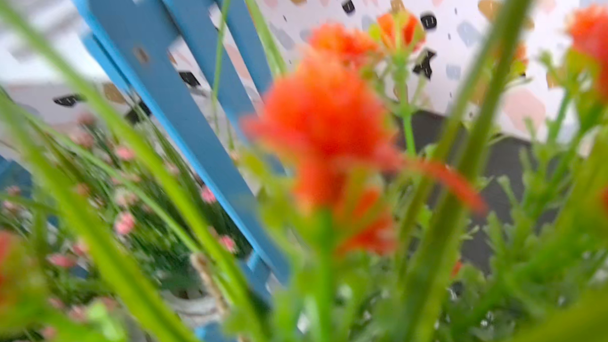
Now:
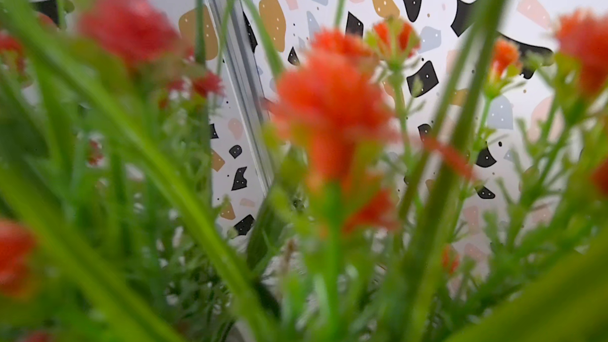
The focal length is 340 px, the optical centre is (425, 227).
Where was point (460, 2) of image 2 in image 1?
out of view
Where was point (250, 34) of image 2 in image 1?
out of view
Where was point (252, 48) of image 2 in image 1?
out of view
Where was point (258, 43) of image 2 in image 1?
out of view
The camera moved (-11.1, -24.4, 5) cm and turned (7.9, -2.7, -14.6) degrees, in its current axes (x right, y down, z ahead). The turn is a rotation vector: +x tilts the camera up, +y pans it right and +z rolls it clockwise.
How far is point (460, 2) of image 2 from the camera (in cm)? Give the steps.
Match in image 1: out of view, so can't triangulate
Estimated depth ≈ 30.9 cm
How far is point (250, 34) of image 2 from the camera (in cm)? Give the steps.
Match in image 1: out of view, so can't triangulate
Estimated depth ≈ 48.6 cm
